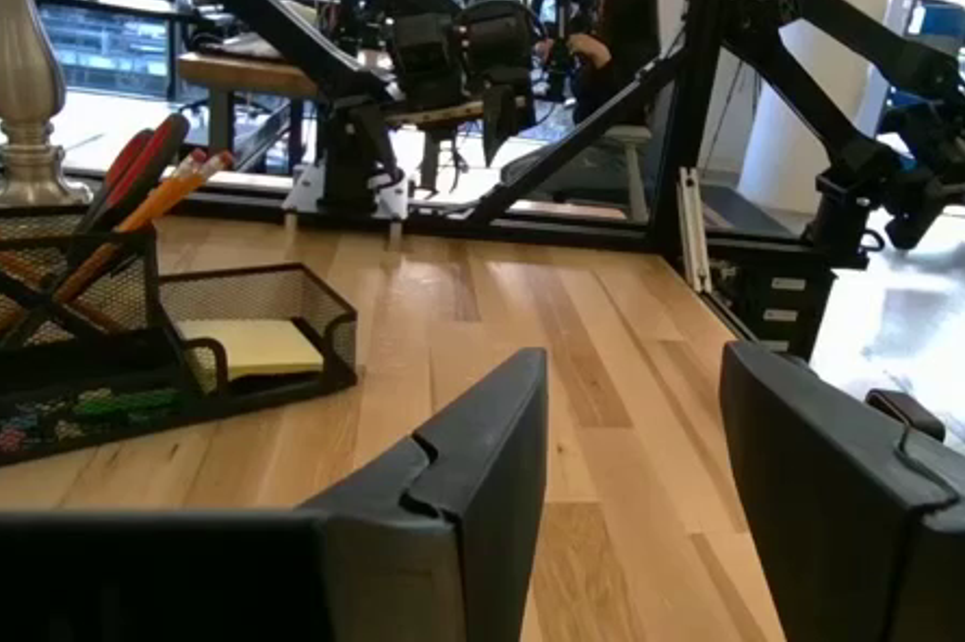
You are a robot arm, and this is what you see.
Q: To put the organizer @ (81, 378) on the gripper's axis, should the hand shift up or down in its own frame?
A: down
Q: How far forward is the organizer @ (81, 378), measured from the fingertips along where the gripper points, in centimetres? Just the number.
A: 23.6
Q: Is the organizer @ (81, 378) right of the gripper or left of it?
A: left
